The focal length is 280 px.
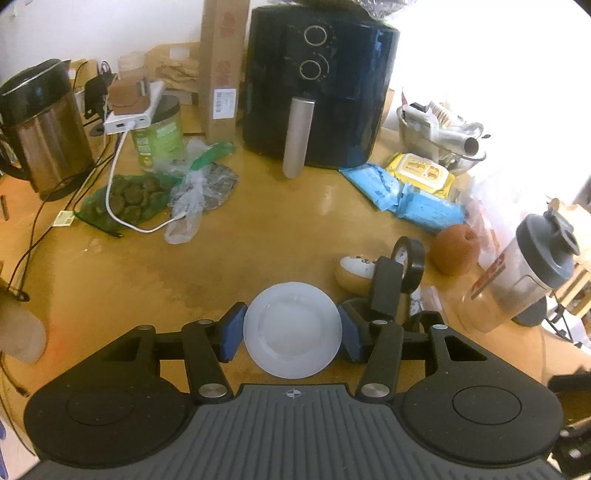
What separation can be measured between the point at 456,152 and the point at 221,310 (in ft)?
1.487

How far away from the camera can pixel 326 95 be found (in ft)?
1.221

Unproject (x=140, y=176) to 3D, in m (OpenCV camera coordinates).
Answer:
(-0.240, -0.110, 0.374)

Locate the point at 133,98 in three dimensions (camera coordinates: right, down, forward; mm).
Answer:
(-224, -209, 295)

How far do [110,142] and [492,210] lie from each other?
0.777 m

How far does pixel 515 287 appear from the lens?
0.232 metres

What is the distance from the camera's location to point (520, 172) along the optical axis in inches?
13.39

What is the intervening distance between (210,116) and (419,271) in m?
0.428

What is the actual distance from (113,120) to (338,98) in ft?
1.122

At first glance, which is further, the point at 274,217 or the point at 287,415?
the point at 274,217

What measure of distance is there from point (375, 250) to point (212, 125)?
363 millimetres

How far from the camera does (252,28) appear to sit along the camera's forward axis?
32.7 centimetres

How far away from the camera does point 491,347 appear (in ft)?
0.997

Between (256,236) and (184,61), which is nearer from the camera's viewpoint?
(256,236)

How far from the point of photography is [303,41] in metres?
0.304

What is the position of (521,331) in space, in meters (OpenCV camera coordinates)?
(0.376, 0.139, 0.320)

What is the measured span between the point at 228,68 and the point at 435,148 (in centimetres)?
40.2

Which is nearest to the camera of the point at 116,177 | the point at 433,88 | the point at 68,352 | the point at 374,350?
the point at 374,350

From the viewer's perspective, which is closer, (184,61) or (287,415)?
(287,415)

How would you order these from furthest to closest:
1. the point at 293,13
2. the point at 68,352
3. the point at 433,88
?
the point at 433,88 > the point at 293,13 > the point at 68,352

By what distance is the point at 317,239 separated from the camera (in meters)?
0.390

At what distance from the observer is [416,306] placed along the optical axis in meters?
0.329

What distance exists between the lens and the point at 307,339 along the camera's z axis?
0.132 m
